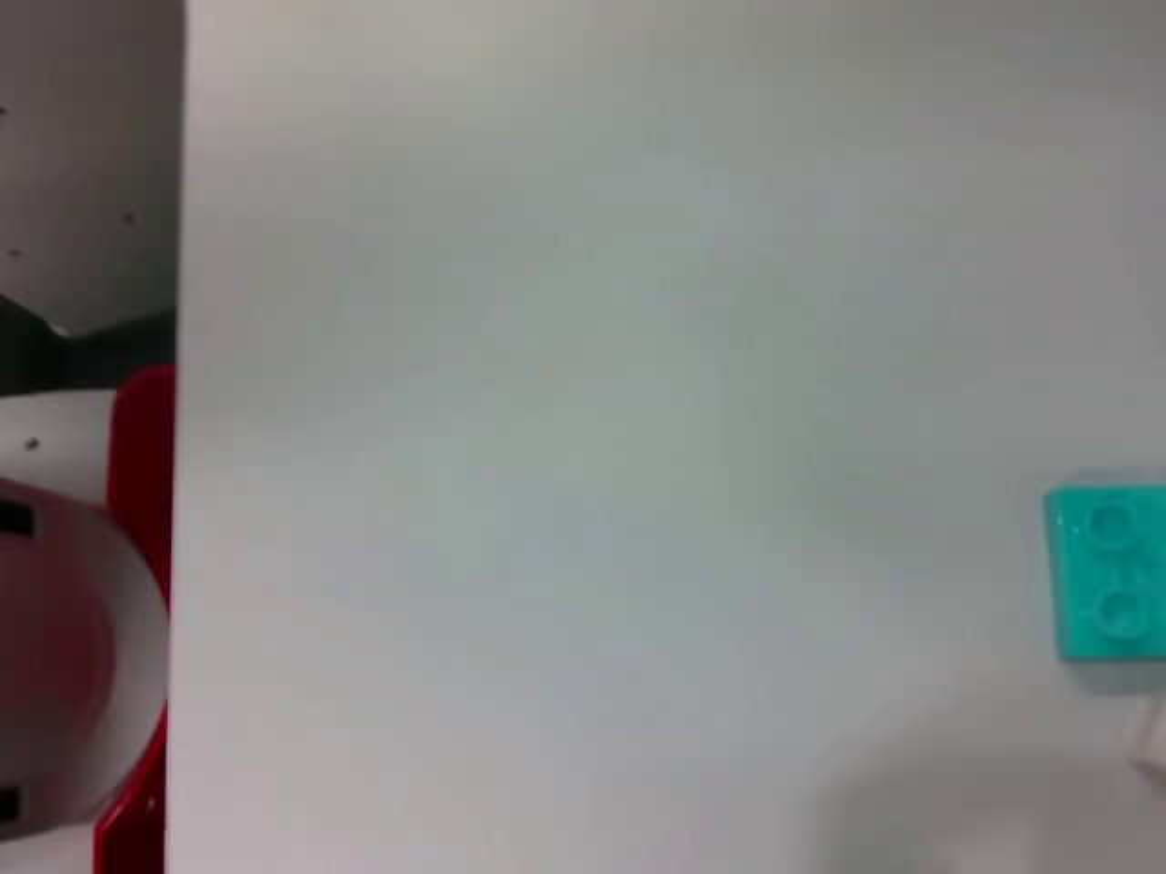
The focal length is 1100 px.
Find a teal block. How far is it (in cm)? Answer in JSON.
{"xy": [1106, 570], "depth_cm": 20.3}
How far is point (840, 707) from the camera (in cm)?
21.1
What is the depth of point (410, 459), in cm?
23.2
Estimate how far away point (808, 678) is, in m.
0.21
